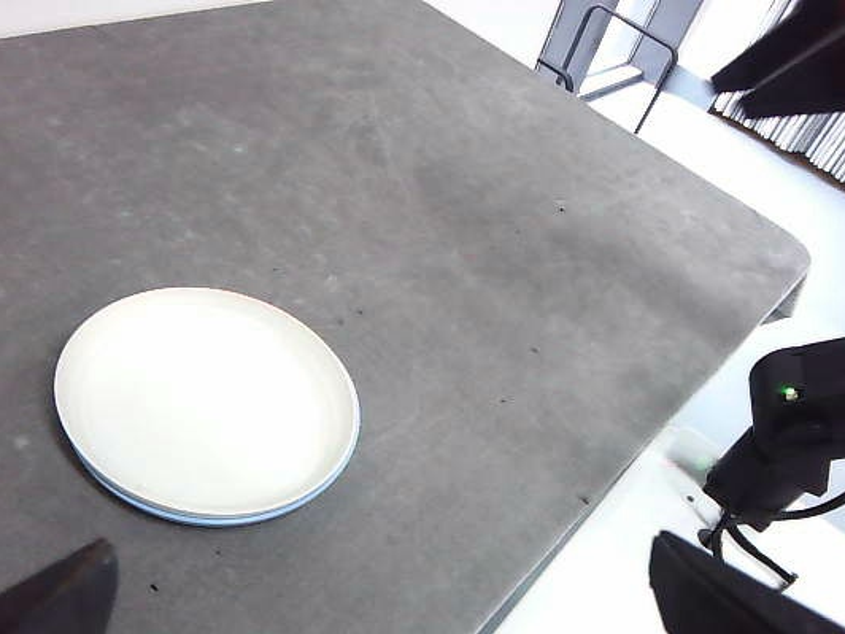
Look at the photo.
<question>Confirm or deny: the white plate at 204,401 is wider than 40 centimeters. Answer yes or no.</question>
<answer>no</answer>
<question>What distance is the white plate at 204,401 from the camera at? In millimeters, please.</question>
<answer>529 millimeters.</answer>
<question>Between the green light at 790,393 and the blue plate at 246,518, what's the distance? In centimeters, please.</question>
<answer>Around 38.7 centimeters.</answer>
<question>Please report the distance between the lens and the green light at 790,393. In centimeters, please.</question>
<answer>51.2 centimeters, roughly.</answer>
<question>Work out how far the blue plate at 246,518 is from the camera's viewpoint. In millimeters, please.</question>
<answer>Looks like 471 millimeters.</answer>
